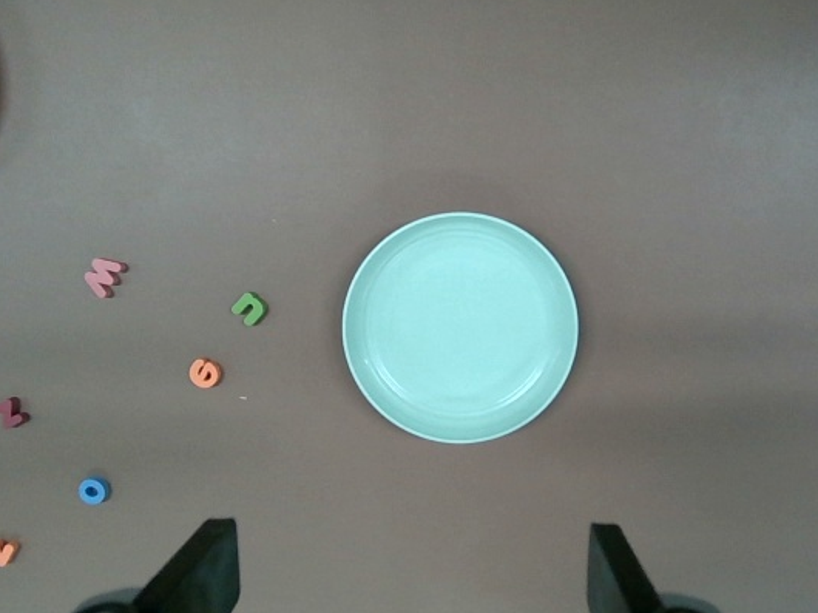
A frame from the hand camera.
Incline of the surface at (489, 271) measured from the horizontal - 3°
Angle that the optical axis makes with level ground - 79°
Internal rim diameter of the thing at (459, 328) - 0.19 metres
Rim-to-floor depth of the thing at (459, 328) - 0.02 metres
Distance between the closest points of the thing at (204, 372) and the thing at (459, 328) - 0.12 metres
